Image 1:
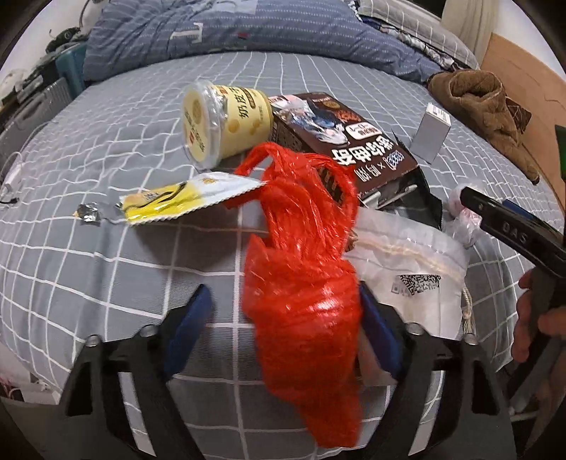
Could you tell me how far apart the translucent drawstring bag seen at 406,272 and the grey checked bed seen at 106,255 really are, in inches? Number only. 8.4
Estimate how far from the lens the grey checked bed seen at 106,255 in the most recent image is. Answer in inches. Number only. 5.3
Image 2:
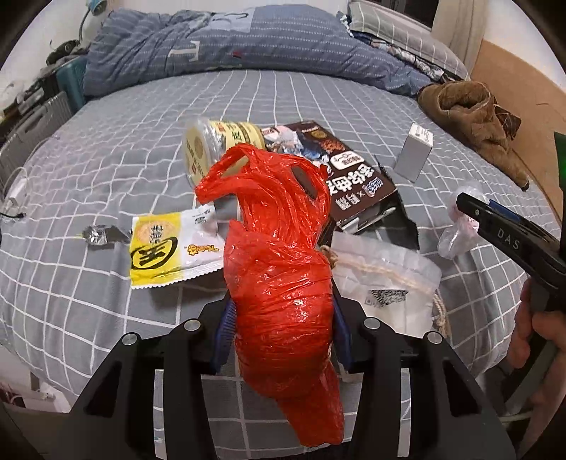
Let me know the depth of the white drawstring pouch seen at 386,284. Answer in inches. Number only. 5.4
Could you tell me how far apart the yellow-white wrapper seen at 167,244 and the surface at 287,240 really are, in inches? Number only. 4.8
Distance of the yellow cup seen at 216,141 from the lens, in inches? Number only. 6.8
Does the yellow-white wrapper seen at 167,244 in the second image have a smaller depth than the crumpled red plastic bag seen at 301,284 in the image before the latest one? Nope
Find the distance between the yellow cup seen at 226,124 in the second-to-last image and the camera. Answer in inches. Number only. 6.0
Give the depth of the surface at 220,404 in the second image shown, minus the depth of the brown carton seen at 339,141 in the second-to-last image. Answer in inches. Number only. -1.9
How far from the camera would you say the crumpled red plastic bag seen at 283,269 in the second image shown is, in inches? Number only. 3.7
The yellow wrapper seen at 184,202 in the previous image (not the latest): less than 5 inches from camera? Yep
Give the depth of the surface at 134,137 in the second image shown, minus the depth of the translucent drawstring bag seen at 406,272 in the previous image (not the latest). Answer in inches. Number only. 8.1
